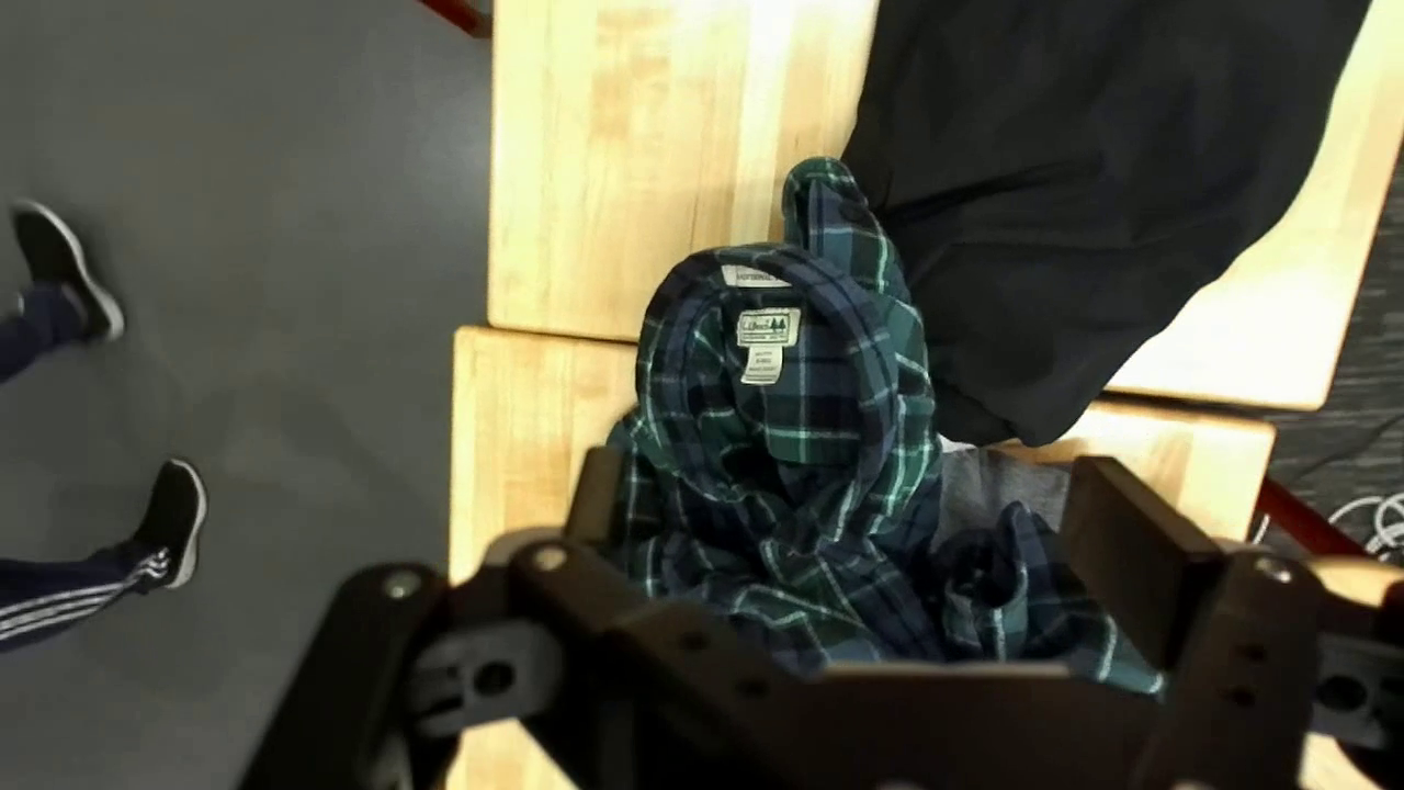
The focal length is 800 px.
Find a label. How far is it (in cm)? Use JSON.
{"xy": [768, 327], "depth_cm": 46.0}
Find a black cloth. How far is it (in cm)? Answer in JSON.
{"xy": [1084, 140], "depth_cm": 47.4}
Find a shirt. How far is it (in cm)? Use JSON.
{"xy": [782, 451], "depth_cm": 46.0}
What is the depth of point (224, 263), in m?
1.753
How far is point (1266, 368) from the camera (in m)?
0.558
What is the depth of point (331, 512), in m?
1.885
